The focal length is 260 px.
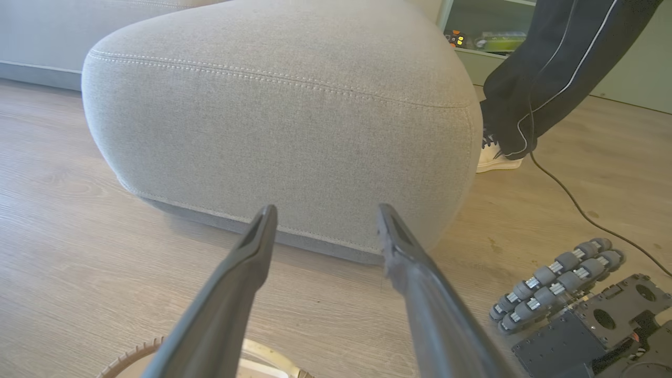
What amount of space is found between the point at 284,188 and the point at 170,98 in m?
0.17

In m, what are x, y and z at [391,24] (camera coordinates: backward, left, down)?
(-0.394, -0.089, -0.243)

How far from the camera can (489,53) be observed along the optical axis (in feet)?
4.62

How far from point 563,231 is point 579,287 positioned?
44.3 centimetres

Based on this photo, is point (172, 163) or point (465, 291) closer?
point (172, 163)

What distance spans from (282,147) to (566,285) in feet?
1.26

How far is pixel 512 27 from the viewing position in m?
1.35

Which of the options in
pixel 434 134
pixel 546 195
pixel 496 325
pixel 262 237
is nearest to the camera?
pixel 262 237

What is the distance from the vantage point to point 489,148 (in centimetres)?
78.1

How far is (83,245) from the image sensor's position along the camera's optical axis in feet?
1.50

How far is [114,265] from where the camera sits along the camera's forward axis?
17.23 inches

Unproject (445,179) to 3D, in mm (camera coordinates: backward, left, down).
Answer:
(-301, -130, -3)

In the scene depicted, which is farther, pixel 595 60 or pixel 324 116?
pixel 595 60

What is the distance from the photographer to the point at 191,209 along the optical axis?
0.41 meters

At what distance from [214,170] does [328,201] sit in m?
0.16

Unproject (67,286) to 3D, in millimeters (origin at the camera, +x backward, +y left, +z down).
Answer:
(-398, 436, 172)

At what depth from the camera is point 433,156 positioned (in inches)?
11.21

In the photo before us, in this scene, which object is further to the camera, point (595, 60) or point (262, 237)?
point (595, 60)

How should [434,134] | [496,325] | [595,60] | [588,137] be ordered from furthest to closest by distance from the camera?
[588,137] → [595,60] → [496,325] → [434,134]

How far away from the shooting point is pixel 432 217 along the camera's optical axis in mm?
336

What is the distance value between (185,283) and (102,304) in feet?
0.40

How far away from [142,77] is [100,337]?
1.212 ft

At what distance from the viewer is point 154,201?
0.44m
